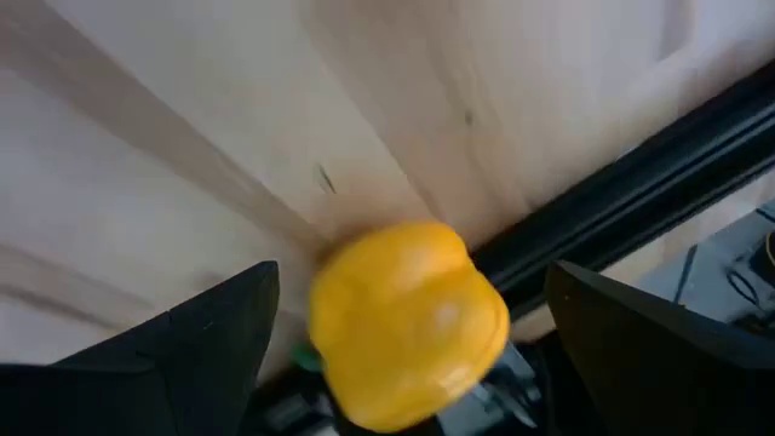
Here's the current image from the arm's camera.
Measured across, the yellow pepper comes to 8 centimeters.
